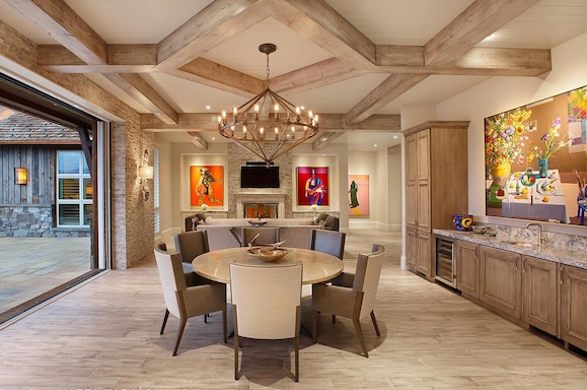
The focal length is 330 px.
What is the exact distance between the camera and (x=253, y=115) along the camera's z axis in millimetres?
6278

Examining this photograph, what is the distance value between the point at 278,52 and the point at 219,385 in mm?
3363

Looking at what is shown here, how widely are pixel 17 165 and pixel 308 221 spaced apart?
9.16 m

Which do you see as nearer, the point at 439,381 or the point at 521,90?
the point at 439,381

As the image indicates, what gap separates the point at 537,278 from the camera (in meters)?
3.20

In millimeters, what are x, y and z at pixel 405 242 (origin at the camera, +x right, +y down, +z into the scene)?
(2044, 869, 6075)

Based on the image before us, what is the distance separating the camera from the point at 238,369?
2.49 meters

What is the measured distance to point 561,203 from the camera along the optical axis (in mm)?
3480

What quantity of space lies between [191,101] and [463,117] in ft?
14.9

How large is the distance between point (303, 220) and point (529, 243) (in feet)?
11.8

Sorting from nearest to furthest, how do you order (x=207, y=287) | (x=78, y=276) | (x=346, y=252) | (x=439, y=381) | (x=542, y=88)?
(x=439, y=381), (x=207, y=287), (x=542, y=88), (x=78, y=276), (x=346, y=252)

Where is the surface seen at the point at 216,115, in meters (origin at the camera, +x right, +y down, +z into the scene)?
(-1.61, -1.65, 6.71)

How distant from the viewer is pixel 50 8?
245 cm

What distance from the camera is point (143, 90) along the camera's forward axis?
4.59 meters

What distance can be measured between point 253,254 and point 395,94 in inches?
122

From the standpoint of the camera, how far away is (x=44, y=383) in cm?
231

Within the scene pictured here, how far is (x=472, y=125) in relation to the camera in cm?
501

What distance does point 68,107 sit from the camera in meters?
4.75

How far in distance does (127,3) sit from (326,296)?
9.97 ft

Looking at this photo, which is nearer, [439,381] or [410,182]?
[439,381]

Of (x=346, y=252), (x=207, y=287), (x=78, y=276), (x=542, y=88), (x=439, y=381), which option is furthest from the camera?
(x=346, y=252)

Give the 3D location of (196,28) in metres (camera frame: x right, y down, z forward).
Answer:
(-0.87, -1.47, 2.88)

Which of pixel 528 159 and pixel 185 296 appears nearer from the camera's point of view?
pixel 185 296
